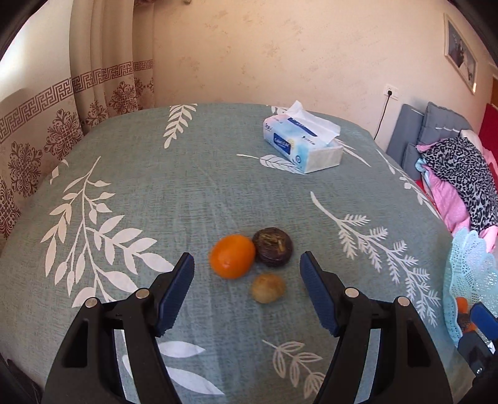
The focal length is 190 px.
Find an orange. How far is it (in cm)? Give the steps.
Position in the image: (232, 255)
Endpoints: (220, 276), (243, 236)
Span in pixels = √((243 - 220)² + (276 - 236)²) = 46 px
True span ≈ 4.0 cm
Distance = focal length · true span / span in pixels = 190 · 4.0 / 46 = 16.5 cm
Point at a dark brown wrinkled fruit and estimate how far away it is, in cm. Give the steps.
Position in the image: (274, 244)
Endpoints: (269, 227), (278, 266)
Span in pixels = √((278 - 269)² + (266 - 227)²) = 40 px
True span ≈ 3.9 cm
Distance = focal length · true span / span in pixels = 190 · 3.9 / 40 = 18.5 cm
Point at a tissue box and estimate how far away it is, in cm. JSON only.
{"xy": [301, 146], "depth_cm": 26.6}
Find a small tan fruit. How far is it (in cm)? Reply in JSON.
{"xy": [268, 286], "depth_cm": 14.2}
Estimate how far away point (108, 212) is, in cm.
19.6
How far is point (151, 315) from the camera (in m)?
0.06
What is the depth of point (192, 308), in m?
0.14
